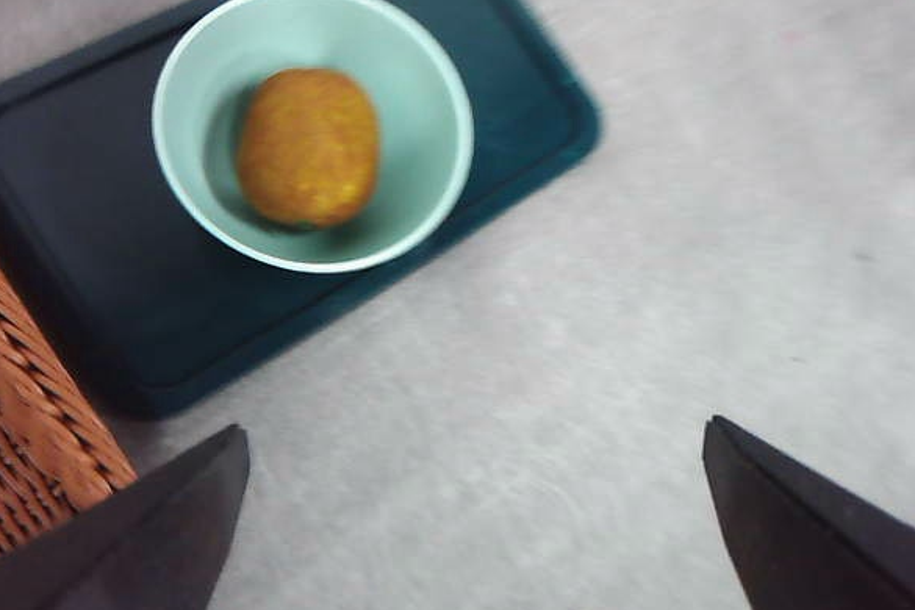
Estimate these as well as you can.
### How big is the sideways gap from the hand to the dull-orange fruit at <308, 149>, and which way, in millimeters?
71 millimeters left.

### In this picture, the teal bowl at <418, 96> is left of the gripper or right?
Left.

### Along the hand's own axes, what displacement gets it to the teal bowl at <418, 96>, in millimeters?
28 millimeters left; 33 millimeters up; 219 millimeters forward.

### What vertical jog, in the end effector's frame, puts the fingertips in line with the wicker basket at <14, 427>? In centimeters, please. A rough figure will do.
8 centimeters down.

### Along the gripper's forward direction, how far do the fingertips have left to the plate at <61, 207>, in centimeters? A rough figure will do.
19 centimeters.

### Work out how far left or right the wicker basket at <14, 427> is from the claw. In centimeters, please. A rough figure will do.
18 centimeters left.

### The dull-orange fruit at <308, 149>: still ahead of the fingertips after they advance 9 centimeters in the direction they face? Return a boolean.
True

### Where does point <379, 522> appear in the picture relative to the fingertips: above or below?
Below.

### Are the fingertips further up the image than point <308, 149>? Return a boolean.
False.

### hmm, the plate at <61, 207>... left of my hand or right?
Left.

